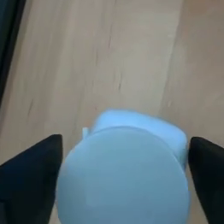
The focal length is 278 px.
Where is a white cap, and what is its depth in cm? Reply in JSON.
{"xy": [121, 184], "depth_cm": 7.9}
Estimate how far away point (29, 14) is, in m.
0.177
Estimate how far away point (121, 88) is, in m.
0.163
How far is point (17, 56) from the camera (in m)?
0.176
